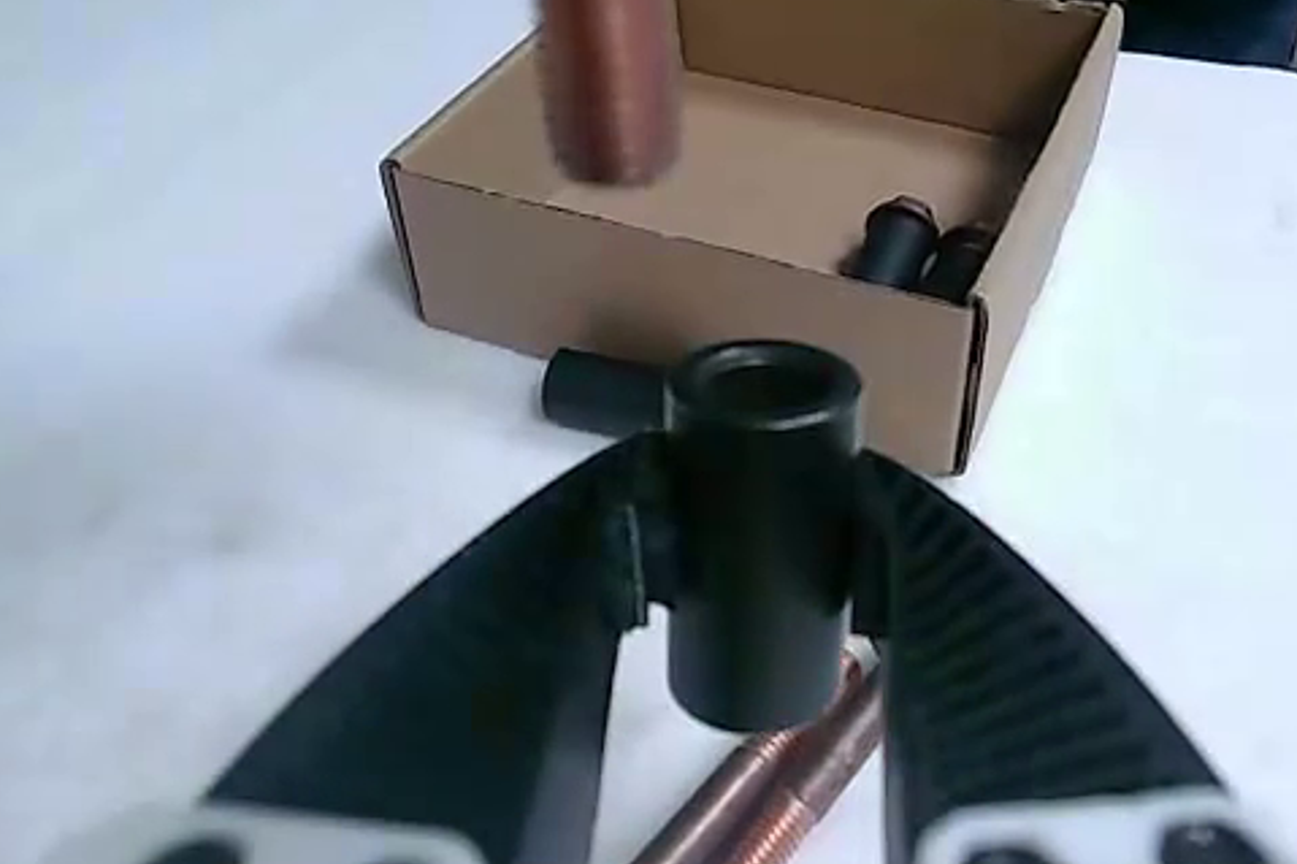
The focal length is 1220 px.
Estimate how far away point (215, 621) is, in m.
0.251
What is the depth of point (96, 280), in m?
0.337
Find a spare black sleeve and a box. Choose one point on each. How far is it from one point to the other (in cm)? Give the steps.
Spare black sleeve: at (599, 385), depth ≈ 29.4 cm
Box: at (724, 301), depth ≈ 29.0 cm
Offset in the image plane ≈ 3.6 cm
Depth offset = 29.4 - 29.0 = 0.4 cm
Straight-line distance = sqrt(offset in the image plane^2 + depth offset^2) = sqrt(3.6^2 + 0.4^2) = 3.6 cm
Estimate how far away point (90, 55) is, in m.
0.438
